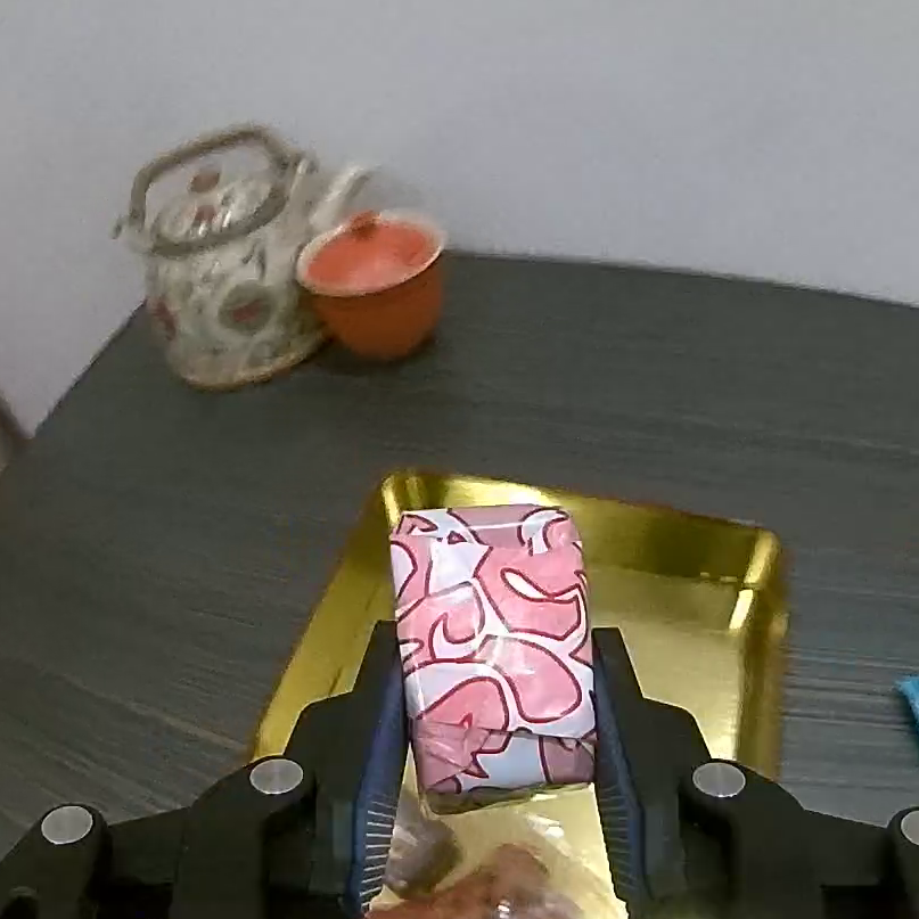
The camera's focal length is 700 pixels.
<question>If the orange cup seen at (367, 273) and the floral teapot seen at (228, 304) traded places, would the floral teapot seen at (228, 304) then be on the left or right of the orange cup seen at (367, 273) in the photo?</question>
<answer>right</answer>
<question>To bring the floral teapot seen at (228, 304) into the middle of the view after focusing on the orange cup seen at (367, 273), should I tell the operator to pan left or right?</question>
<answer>left</answer>
